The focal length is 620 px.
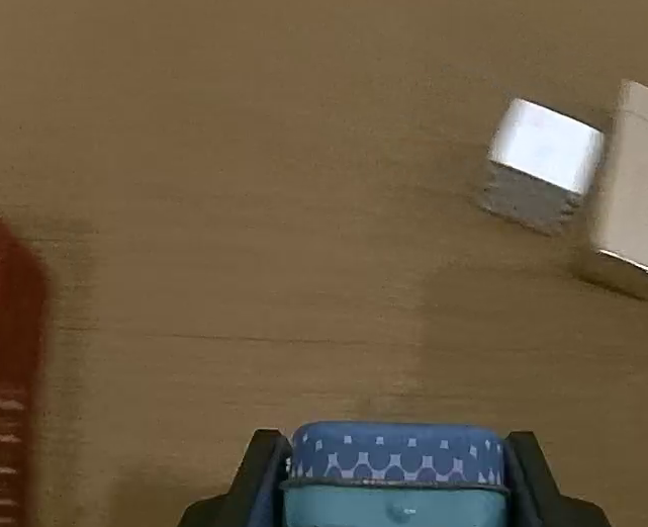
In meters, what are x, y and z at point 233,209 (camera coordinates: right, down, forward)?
(-0.034, -0.020, 0.233)

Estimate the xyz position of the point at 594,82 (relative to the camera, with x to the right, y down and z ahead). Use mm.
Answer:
(119, -83, 253)

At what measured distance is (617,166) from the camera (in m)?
0.210

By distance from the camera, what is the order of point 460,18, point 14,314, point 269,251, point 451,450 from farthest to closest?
point 460,18, point 269,251, point 14,314, point 451,450

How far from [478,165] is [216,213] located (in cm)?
10.2

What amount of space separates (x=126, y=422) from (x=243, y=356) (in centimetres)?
4.7

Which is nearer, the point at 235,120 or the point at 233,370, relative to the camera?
the point at 233,370

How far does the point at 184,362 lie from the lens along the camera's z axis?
0.208 metres

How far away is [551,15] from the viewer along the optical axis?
273 mm

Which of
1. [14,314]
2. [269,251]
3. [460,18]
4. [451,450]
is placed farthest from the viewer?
[460,18]

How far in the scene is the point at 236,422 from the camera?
198mm

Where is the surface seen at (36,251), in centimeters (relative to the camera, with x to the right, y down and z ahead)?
(-11.6, -0.6, 23.2)

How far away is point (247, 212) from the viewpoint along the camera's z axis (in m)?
0.232

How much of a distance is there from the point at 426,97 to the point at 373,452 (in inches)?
7.24

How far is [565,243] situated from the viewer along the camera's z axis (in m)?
0.220

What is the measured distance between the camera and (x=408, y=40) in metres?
0.267

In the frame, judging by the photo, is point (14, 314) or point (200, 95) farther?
point (200, 95)

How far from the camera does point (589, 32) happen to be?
26.7 cm

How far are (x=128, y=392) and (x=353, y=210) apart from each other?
0.104m

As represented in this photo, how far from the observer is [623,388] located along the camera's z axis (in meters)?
0.194

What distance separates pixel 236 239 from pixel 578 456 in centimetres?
14.2

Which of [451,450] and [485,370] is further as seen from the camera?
[485,370]

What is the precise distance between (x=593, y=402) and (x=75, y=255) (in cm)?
19.8
